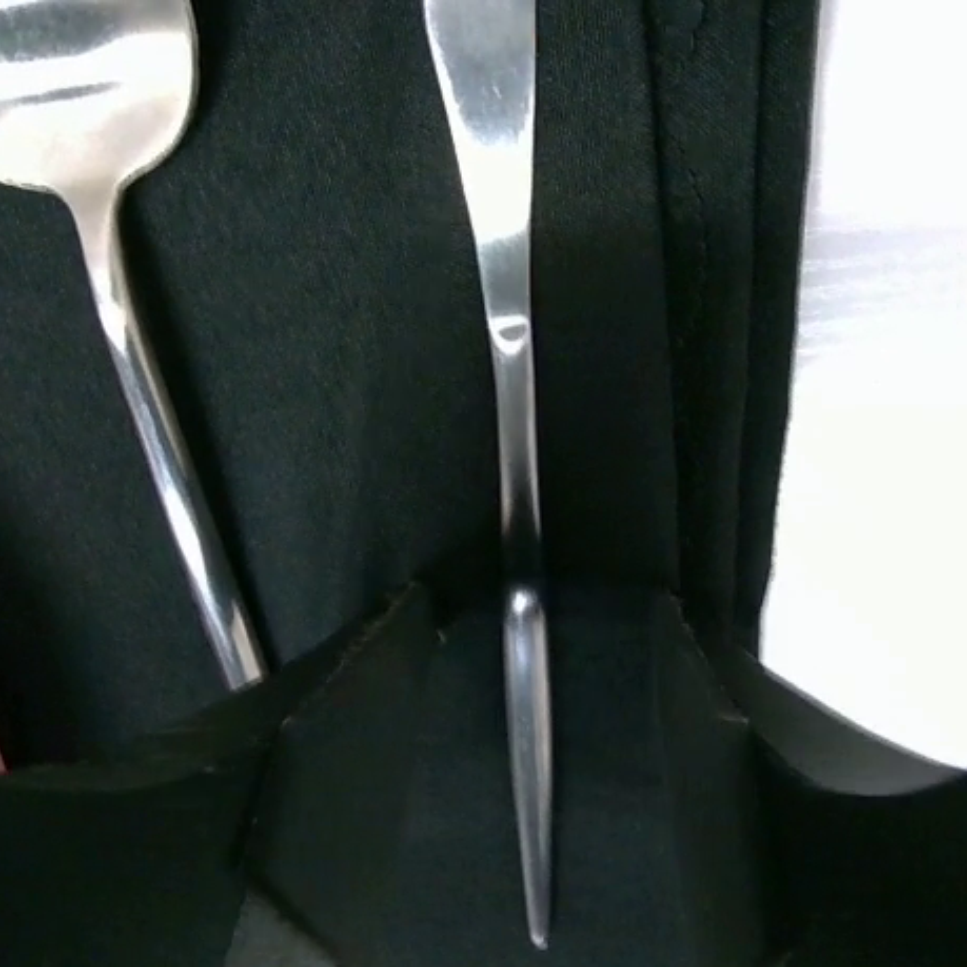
**The spoon at x=57, y=95: still ahead of the fingertips after they advance 11 millimetres in the direction they face?**
yes

**Gripper needs to go left or right to reach the spoon at x=57, y=95?**
left

